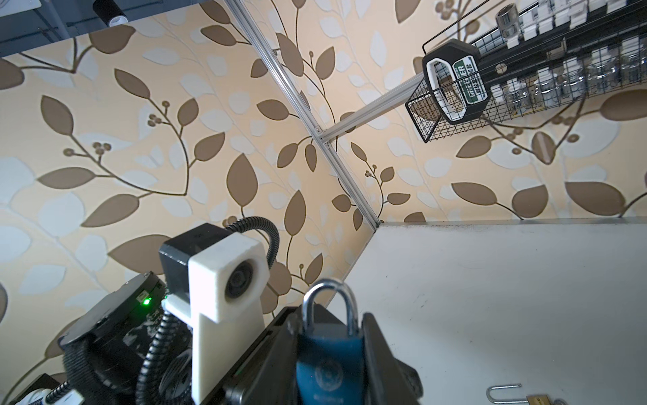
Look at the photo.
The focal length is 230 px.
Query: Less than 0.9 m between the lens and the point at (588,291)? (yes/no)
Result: Yes
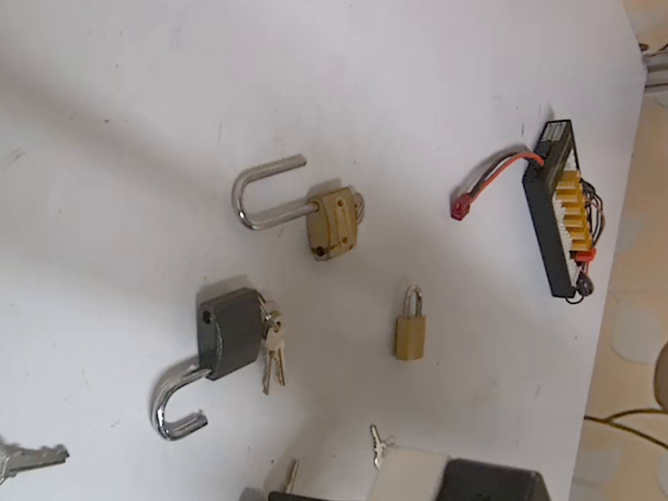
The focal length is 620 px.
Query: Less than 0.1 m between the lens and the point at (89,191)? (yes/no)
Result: No
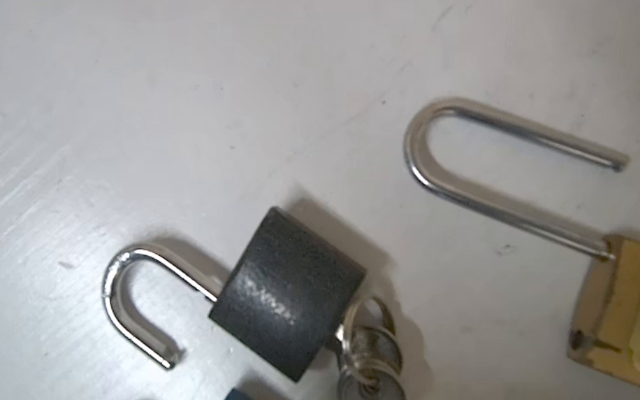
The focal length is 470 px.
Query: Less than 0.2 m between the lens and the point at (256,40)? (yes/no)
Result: Yes
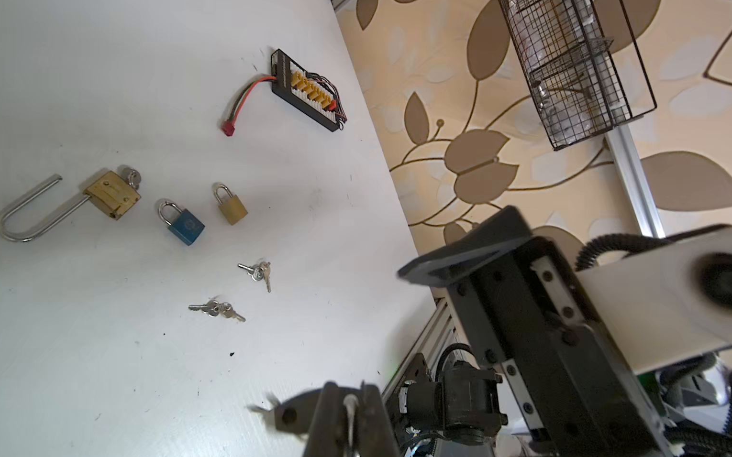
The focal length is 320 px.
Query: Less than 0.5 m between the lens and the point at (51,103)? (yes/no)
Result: Yes
